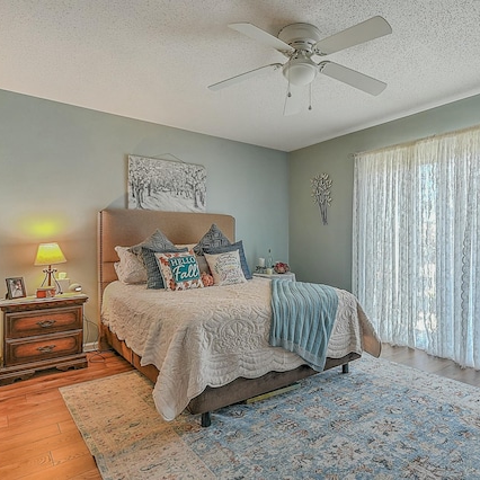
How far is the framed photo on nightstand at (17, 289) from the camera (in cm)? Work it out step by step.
Endpoints: (15, 276), (15, 299)
True size ~ 20.3 cm
Apparent size = 299 - 276 = 23 px
Focal length ~ 350 px
Depth = focal length * true size / apparent size = 350 * 20.3 / 23 = 308.9 cm
